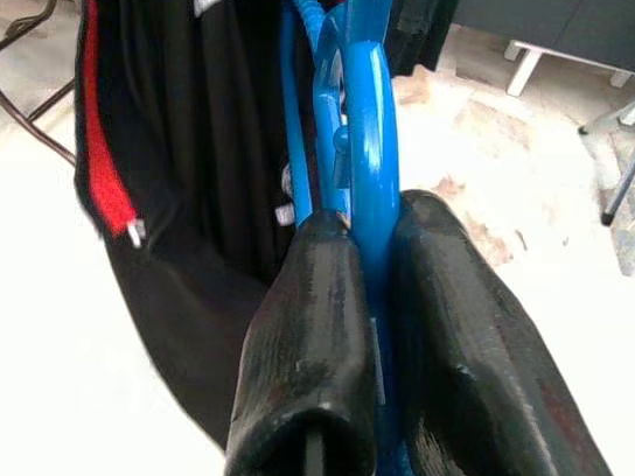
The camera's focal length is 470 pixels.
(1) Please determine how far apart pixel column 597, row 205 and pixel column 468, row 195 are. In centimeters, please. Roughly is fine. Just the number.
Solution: 37
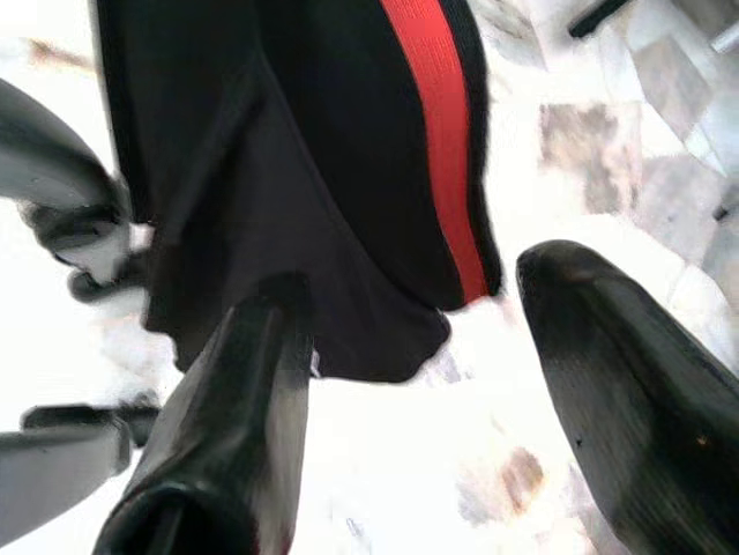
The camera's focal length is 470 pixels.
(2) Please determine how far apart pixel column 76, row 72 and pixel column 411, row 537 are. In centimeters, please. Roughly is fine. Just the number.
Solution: 106
